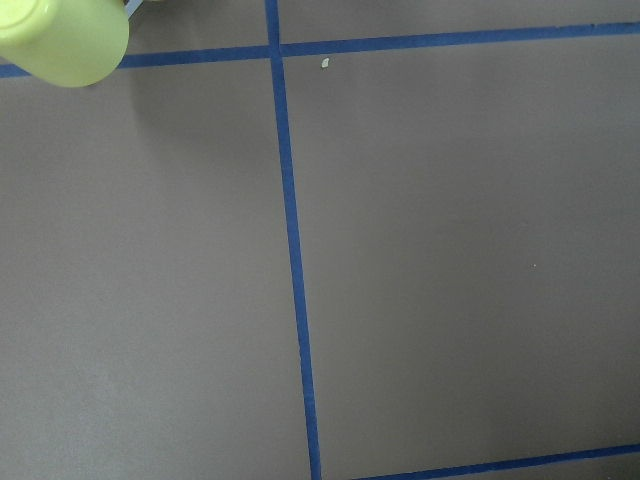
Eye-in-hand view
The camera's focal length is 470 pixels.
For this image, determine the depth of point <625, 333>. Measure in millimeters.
around 437 millimeters

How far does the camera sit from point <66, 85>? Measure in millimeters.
around 287 millimeters

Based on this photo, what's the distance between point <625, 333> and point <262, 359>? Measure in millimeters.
around 340 millimeters

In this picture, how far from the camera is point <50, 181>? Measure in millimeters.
around 375 millimeters

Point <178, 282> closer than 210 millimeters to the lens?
no

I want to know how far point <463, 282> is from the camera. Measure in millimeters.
around 416 millimeters

